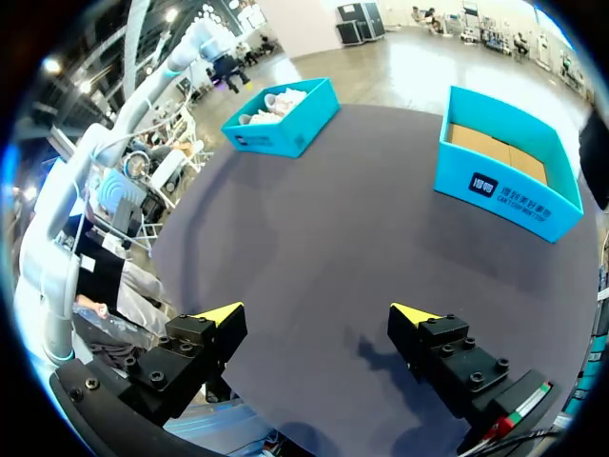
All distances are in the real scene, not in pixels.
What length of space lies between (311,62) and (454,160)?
4.964 meters

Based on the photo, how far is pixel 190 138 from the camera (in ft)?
6.700

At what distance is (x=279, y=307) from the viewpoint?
1.333 feet

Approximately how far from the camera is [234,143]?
0.718 m

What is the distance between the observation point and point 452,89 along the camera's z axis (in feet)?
1.155

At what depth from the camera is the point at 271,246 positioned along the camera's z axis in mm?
485

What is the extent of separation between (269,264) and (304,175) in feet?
0.868

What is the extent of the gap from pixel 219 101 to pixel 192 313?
6145 mm

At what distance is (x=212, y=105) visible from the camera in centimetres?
446.6

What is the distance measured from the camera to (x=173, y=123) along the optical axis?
429.9 centimetres

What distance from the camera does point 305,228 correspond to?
1.550 feet

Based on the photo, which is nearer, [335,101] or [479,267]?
[479,267]

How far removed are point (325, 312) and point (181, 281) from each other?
20.75 inches

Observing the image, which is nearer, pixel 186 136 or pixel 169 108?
pixel 186 136

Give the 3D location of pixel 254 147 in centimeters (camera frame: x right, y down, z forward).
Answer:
(-23.6, -32.4, 67.1)

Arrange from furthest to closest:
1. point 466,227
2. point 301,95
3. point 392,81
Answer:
point 392,81 > point 301,95 > point 466,227

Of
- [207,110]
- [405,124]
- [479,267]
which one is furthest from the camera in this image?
[207,110]

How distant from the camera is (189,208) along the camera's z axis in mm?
740

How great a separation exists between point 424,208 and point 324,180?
0.264m

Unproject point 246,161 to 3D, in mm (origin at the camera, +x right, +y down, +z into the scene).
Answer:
(-275, -282, 707)

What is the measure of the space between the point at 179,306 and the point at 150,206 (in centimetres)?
380.5

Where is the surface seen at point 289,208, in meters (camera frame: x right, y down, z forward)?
(-0.074, -0.068, 0.517)

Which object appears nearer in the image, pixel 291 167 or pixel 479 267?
pixel 479 267
